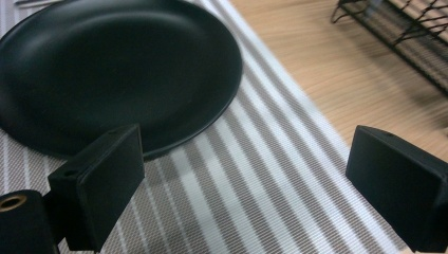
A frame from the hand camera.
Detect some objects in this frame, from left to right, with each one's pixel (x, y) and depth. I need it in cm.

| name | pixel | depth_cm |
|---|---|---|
| black plate | [72, 73] | 21.4 |
| striped placemat | [267, 176] | 18.7 |

